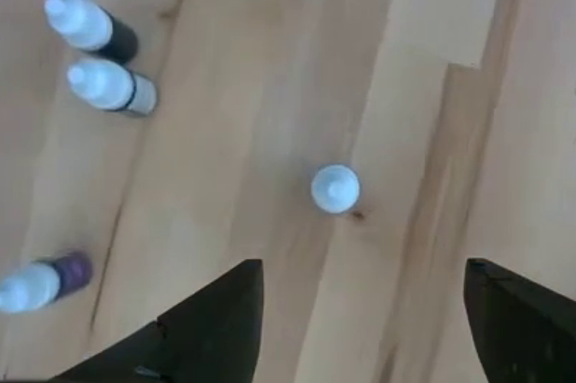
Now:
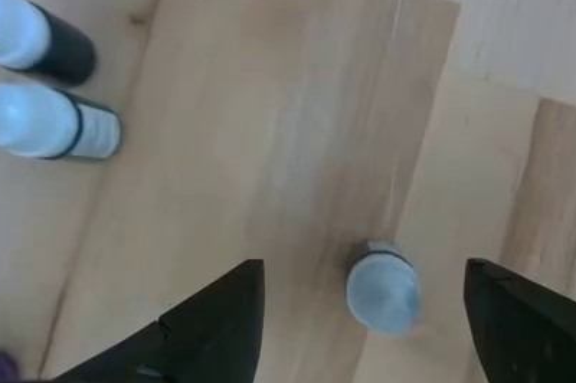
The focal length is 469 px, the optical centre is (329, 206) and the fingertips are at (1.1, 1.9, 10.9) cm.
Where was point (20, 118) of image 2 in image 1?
[103, 81]
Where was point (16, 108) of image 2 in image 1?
[101, 75]
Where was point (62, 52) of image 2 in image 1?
[118, 39]
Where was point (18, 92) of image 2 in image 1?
[100, 65]
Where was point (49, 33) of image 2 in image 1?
[112, 28]
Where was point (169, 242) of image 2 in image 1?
[193, 171]
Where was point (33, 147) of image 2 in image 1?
[108, 101]
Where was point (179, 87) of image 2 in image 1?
[196, 62]
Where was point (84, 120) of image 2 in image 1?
[136, 84]
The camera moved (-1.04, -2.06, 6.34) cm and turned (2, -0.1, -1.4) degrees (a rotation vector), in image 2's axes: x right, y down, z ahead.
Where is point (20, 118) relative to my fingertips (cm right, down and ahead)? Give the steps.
Same point in image 1: (103, 81)
Lens distortion: small
Without the rotation = (103, 81) rotated by (-2, 0.1, 1.4) degrees = (109, 93)
Disparity in x = 109 - 20 = 89 px
Pixels from centre = 109 - 329 = -220 px
Depth = (focal length * move right - pixels from centre * move ahead) / disparity = (469 * (-1.04) - (-220) * 6.34) / 89 = (-487.76 - (-1394.8)) / 89 = 907.04 / 89 = 10.2 cm
Right of the camera = (x - centre x) * depth / focal length = (20 - 329) * 10.2 / 469 = -6.7 cm
Down from the camera = (y - centre y) * depth / focal length = (118 - 206) * 10.2 / 469 = -1.9 cm
From the fingertips = (right, down, depth) - fingertips = (-6.7, -1.9, 10.2) - (1.1, 1.9, 10.9) = (-7.8, -3.8, -0.7) cm
Between the fingers? no
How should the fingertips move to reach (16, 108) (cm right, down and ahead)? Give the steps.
Same point in image 1: (101, 75)
Lens distortion: small
Without the rotation = (101, 75) rotated by (-2, 0.1, 1.4) degrees = (107, 87)
Disparity in x = 107 - 16 = 91 px
Pixels from centre = 107 - 329 = -222 px
Depth = (focal length * move right - pixels from centre * move ahead) / disparity = (469 * (-1.04) - (-222) * 6.34) / 91 = (-487.76 - (-1407.48)) / 91 = 919.72 / 91 = 10.1 cm
Right of the camera = (x - centre x) * depth / focal length = (16 - 329) * 10.1 / 469 = -6.7 cm
Down from the camera = (y - centre y) * depth / focal length = (108 - 206) * 10.1 / 469 = -2.1 cm
From the fingertips = (right, down, depth) - fingertips = (-6.7, -2.1, 10.1) - (1.1, 1.9, 10.9) = (-7.8, -4.0, -0.8) cm
Between the fingers? no
